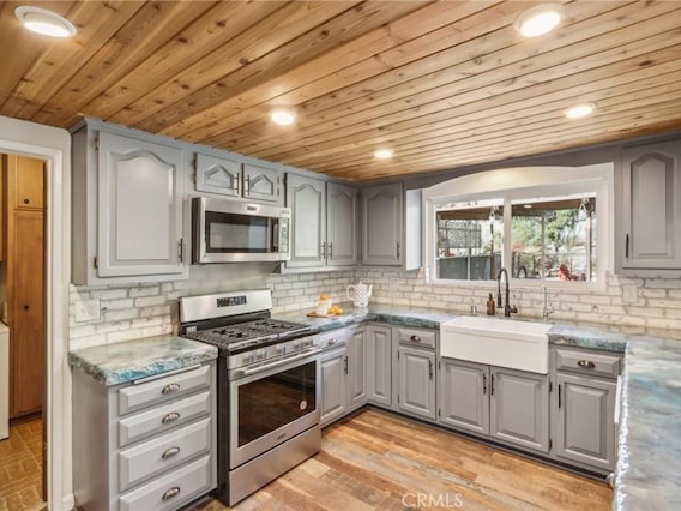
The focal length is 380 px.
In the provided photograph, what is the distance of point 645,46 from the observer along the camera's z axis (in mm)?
1362

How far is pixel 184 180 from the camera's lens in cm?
258

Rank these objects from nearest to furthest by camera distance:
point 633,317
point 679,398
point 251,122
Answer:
point 679,398
point 251,122
point 633,317

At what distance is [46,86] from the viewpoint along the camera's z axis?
175cm

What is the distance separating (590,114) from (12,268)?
4.40 meters

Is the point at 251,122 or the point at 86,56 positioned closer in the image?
the point at 86,56

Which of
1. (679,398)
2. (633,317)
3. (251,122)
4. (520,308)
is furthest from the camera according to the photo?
(520,308)

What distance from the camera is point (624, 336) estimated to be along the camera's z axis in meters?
2.43

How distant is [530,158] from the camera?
10.0 feet

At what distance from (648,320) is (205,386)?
307 cm

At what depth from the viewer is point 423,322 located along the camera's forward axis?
125 inches

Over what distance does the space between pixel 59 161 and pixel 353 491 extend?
2.69 meters

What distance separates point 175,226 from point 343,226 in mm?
1763

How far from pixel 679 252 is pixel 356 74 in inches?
92.0

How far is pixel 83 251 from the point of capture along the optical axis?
220cm

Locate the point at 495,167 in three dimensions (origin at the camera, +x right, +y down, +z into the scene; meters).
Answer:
(1.35, -0.76, 3.26)

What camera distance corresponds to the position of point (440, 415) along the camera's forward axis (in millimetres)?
3114

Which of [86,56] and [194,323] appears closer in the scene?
[86,56]

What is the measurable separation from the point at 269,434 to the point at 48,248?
176cm

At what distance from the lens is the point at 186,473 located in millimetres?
2172

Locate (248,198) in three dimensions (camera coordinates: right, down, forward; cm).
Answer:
(-71, -44, 299)

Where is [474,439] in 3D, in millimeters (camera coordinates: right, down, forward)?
(1061, 1457, 2987)

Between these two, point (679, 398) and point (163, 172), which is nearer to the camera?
point (679, 398)
